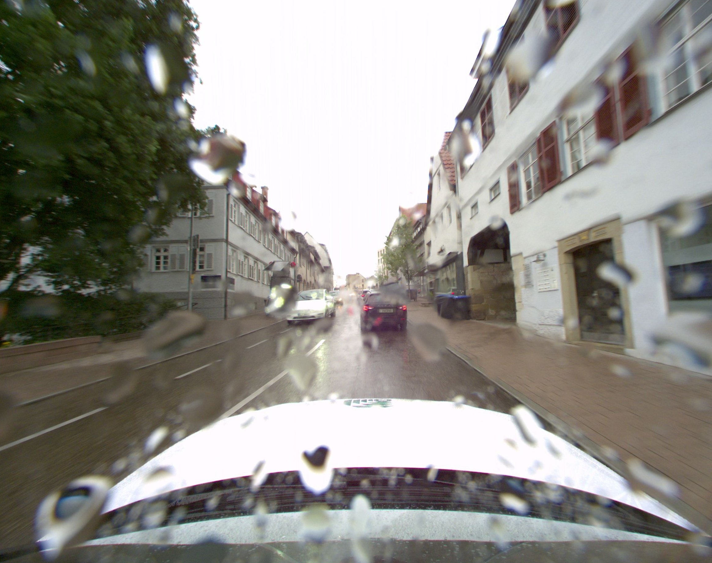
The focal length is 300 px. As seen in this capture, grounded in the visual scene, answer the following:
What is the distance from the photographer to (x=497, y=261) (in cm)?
1383

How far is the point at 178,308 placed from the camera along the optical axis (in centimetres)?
1338

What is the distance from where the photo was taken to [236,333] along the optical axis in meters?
11.7

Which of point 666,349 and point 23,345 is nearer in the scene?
point 666,349

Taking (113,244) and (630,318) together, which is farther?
(113,244)

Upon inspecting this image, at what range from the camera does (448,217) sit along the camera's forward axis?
16.2m

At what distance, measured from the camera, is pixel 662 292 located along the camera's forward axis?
4.90 m

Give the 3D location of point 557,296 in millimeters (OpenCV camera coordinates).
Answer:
(5088, 367, 7376)

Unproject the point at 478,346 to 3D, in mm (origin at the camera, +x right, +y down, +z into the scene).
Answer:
(3014, 1569, 7218)

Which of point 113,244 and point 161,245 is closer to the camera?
point 113,244

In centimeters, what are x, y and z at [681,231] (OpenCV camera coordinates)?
(562, -84, 502)

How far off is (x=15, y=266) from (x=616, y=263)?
15.0m

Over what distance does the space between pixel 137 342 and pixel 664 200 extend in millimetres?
14128

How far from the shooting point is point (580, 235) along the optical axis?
6534 mm

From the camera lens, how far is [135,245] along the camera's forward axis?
11.8m

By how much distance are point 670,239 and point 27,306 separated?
16.1 metres

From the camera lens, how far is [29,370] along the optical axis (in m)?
6.28

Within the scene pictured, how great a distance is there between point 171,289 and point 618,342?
18106mm

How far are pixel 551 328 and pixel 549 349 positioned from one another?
159cm

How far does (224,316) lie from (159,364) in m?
9.07

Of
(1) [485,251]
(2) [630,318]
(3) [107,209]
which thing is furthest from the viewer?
(1) [485,251]

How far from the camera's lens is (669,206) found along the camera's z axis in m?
4.56

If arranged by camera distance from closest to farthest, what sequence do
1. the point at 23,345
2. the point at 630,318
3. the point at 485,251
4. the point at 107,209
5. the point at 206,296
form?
the point at 630,318 → the point at 23,345 → the point at 107,209 → the point at 485,251 → the point at 206,296
